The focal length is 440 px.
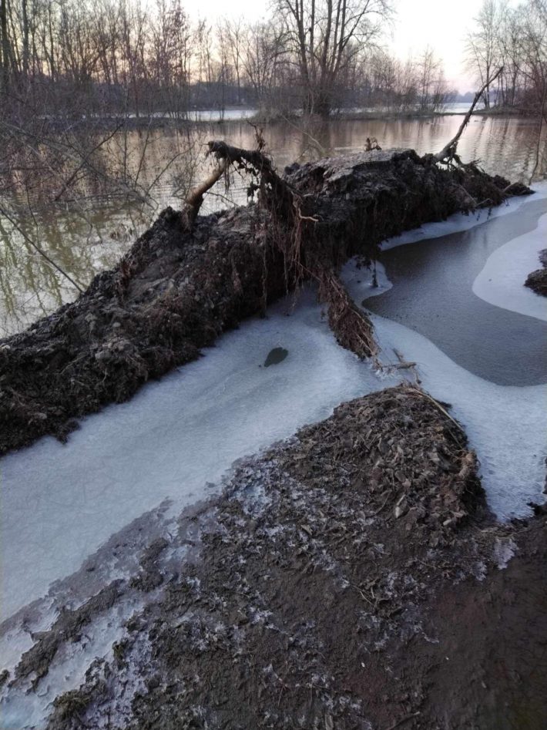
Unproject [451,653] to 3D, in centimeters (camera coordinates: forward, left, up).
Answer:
(211, -85, -137)

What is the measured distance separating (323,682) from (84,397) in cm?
287

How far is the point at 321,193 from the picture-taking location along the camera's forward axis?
6566mm

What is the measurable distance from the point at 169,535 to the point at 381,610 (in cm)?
134

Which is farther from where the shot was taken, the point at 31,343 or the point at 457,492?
the point at 31,343

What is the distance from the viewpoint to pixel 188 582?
98.5 inches

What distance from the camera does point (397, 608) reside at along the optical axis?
2.31 meters

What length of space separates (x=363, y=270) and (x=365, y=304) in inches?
50.8

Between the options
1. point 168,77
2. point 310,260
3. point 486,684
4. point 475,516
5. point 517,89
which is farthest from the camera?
point 517,89

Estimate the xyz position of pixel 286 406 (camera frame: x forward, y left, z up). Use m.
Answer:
(3.98, -0.11, -0.37)

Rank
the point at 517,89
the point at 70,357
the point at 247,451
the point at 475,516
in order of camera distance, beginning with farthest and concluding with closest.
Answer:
the point at 517,89 > the point at 70,357 > the point at 247,451 > the point at 475,516

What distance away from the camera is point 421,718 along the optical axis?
1890 millimetres

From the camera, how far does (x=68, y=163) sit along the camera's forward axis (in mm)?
10641

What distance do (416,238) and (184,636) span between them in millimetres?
8266

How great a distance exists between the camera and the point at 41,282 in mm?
6891

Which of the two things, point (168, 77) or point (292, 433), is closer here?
point (292, 433)

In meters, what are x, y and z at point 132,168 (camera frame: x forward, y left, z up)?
(12.81, 4.09, 5.69)

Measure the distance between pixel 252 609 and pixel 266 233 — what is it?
411 centimetres

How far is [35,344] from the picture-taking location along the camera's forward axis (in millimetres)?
4051

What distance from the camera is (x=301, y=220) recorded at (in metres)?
5.09

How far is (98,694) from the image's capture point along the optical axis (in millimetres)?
2025

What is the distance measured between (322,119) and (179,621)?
2963cm

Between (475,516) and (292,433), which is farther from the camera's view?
(292,433)
